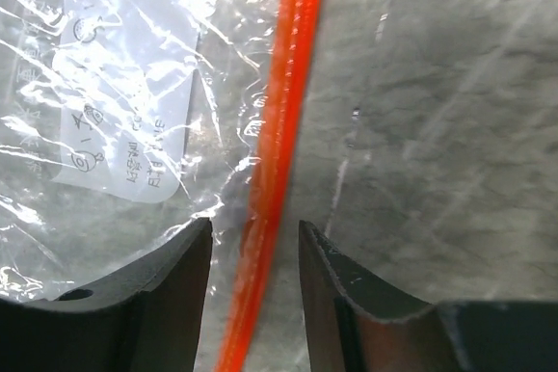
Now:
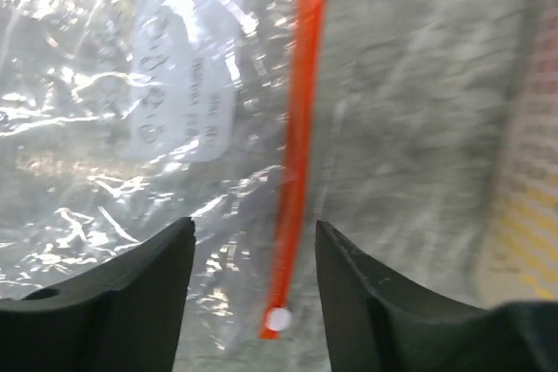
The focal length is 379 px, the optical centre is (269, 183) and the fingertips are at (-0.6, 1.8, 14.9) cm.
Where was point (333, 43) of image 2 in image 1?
[332, 81]
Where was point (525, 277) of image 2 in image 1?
out of view
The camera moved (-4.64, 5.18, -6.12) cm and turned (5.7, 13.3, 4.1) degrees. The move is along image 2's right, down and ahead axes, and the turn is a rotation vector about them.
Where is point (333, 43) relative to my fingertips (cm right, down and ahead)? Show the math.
Match in image 1: (332, 81)
Lens distortion: small
Corrected for the turn = (332, 81) rotated by (-5.7, -13.3, -4.1) degrees = (237, 120)
Shift in x = 237 - 333 = -96 px
Pixels from centre = 237 - 269 = -32 px
Depth = (focal length × move right - pixels from centre × move ahead) / shift = (379 × (-4.64) - (-32) × (-6.12)) / (-96) = (-1758.56 - 195.84) / (-96) = -1954.4 / (-96) = 20.4 cm
Right of the camera = (x - centre x) × depth / focal length = (333 - 269) × 20.4 / 379 = 3.4 cm
Down from the camera = (y - centre y) × depth / focal length = (43 - 183) × 20.4 / 379 = -7.5 cm
From the fingertips = (right, down, depth) - fingertips = (3.4, -7.5, 20.4) - (-0.6, 1.8, 14.9) = (4.0, -9.3, 5.5) cm
Between the fingers? no
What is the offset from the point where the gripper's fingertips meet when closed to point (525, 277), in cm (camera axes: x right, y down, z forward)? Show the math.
Match in image 1: out of view, so can't triangulate
Estimated depth ≈ 18.6 cm
Right of the camera ≈ 12.8 cm
Down from the camera ≈ 4.7 cm
From the fingertips = (right, down, depth) - fingertips = (12.8, 4.7, 18.6) - (-0.6, 1.8, 14.9) = (13.4, 2.9, 3.7) cm
Between the fingers? no
